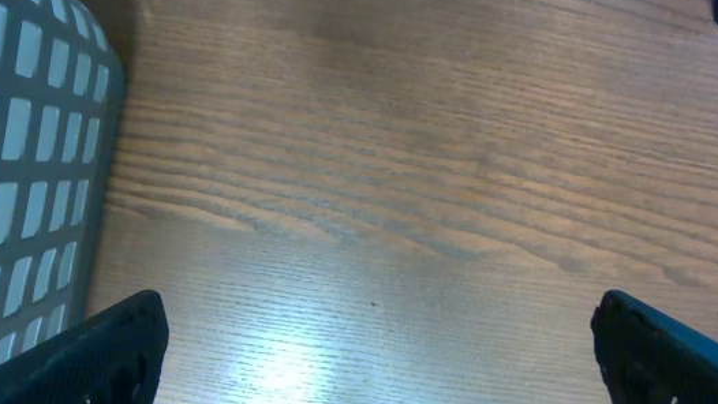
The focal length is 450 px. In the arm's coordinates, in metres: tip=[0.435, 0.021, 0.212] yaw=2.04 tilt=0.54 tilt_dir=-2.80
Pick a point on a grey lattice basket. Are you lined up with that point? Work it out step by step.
Grey lattice basket: at (27, 68)
Spot straight below the gripper: (349, 233)
Error right in the picture ≈ -0.142 m
Error up in the picture ≈ 0.079 m
Picture right, in the arm's axes = (cos(yaw), sin(yaw)) = (cos(2.04), sin(2.04)) = (-0.452, 0.892)
Picture up, in the arm's axes = (-sin(yaw), cos(yaw)) = (-0.892, -0.452)
Move = error right × picture right + error up × picture up = -0.142 × (-0.452, 0.892) + 0.079 × (-0.892, -0.452) = (-0.006, -0.162) m
Goal = tip + move = (0.435, 0.021) + (-0.006, -0.162) = (0.429, -0.141) m
Distance to move = √((-0.006)² + (-0.162)²) = 0.162 m
Lined up (within 0.02 m)? 0.162 ≥ 0.02, so no
